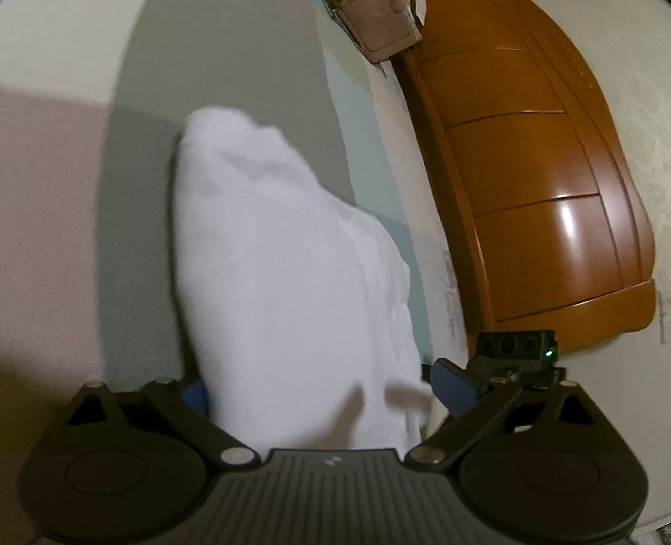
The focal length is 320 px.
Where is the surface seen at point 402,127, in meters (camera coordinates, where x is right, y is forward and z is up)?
(0.123, 0.550, 0.269)

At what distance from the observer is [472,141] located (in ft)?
2.422

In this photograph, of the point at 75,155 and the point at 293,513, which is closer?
the point at 293,513

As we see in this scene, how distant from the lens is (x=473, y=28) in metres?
0.769

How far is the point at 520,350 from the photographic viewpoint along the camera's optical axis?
0.900ft

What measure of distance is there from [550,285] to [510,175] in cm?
28.5

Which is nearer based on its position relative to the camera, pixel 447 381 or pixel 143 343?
pixel 143 343

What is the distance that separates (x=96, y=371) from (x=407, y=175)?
46.5 centimetres

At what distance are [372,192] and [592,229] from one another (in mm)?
662

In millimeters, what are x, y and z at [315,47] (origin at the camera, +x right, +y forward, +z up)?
(-22, 302, 257)

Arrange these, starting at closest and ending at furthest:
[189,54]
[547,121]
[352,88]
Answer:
1. [189,54]
2. [352,88]
3. [547,121]

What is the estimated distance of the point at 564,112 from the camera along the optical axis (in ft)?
2.156

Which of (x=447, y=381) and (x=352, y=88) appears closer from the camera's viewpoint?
(x=447, y=381)

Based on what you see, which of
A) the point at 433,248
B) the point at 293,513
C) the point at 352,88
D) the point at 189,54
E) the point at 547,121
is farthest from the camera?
the point at 547,121

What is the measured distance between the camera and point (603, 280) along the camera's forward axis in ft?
1.908

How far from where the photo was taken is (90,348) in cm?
7.9

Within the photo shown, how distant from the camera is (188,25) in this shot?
0.464 ft

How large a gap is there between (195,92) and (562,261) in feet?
2.552

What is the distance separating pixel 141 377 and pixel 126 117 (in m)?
0.104

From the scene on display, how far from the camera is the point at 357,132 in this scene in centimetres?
32.7

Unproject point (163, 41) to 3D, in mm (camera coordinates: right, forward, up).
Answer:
(-93, 125, 128)

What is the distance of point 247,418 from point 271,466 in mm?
59

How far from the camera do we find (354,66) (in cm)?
41.0
